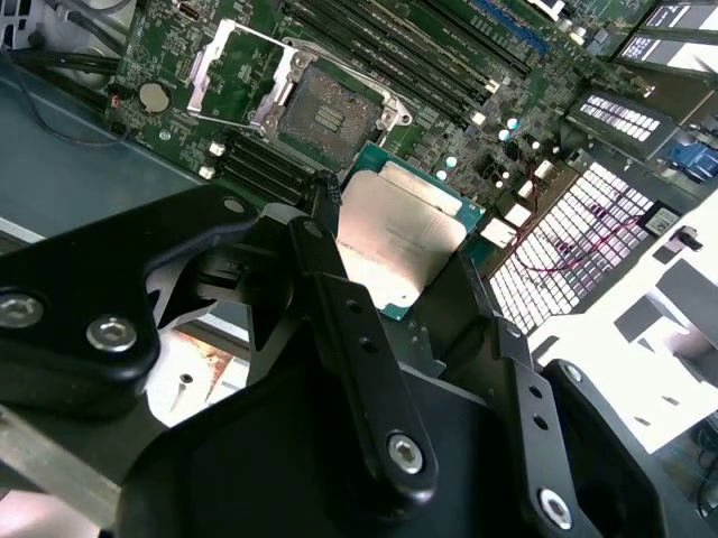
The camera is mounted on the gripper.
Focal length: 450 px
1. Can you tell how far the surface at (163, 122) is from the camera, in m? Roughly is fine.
0.33 meters
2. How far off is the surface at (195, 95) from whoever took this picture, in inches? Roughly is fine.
10 inches
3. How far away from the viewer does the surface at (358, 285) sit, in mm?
98 millimeters
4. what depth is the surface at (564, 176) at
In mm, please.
313 millimeters
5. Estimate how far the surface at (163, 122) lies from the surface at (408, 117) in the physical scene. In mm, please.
180 millimeters
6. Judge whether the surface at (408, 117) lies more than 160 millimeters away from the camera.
yes
